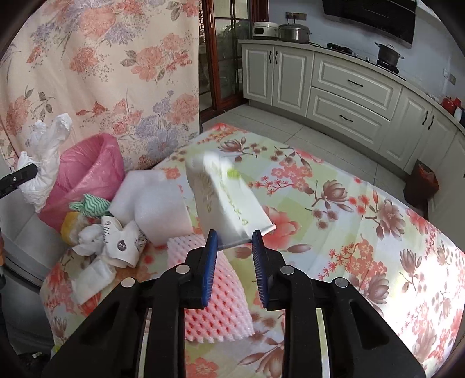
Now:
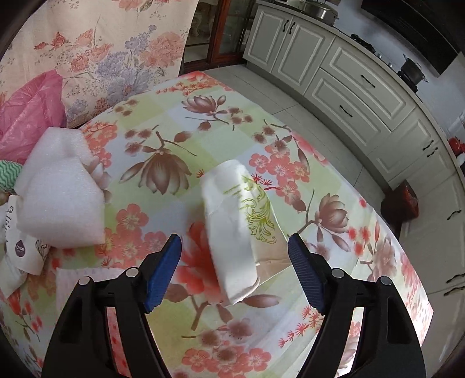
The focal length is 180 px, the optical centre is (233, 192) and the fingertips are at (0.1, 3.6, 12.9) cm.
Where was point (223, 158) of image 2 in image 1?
[255, 175]
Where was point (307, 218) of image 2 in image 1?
[316, 197]
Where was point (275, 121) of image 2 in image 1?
[282, 145]
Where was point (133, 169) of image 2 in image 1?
[200, 192]
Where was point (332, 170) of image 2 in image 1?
[328, 165]
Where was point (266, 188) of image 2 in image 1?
[285, 186]
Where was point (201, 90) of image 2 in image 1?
[227, 136]
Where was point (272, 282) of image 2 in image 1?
[303, 236]
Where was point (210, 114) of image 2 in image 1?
[239, 151]
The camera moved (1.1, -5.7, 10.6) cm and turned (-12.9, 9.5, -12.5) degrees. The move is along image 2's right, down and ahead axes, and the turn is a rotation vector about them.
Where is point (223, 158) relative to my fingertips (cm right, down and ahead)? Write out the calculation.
In image 1: (255, 175)
Lens distortion: small
With the camera's turn undone = (255, 175) rotated by (12.9, -9.5, 12.5) degrees = (233, 135)
Parallax in y = 135 - 158 = -23 px
Pixels from centre = 135 - 192 = -57 px
Depth = (focal length * move down - pixels from centre * move ahead) / parallax = (180 * (-5.7) - (-57) * 10.6) / (-23) = (-1026 - (-604.2)) / (-23) = -421.8 / (-23) = 18.3 cm
Right of the camera = (x - centre x) * depth / focal length = (223 - 233) * 18.3 / 180 = -1.0 cm
Down from the camera = (y - centre y) * depth / focal length = (158 - 192) * 18.3 / 180 = -3.5 cm
From the fingertips = (right, down, depth) - fingertips = (-1.0, -3.5, 18.3) - (0.1, 3.6, 12.9) = (-1.1, -7.1, 5.4) cm
Would closing now pinch that exact spot? no
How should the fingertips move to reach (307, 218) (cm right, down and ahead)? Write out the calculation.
In image 1: (316, 197)
Lens distortion: small
With the camera's turn undone = (316, 197) rotated by (12.9, -9.5, 12.5) degrees = (284, 171)
Parallax in y = 171 - 218 = -47 px
Pixels from centre = 171 - 192 = -21 px
Depth = (focal length * move down - pixels from centre * move ahead) / parallax = (180 * (-5.7) - (-21) * 10.6) / (-47) = (-1026 - (-222.6)) / (-47) = -803.4 / (-47) = 17.1 cm
Right of the camera ~ 7.6 cm
Down from the camera ~ 2.7 cm
From the fingertips = (right, down, depth) - fingertips = (7.6, 2.7, 17.1) - (0.1, 3.6, 12.9) = (7.5, -0.9, 4.2) cm
Would closing now pinch that exact spot? no
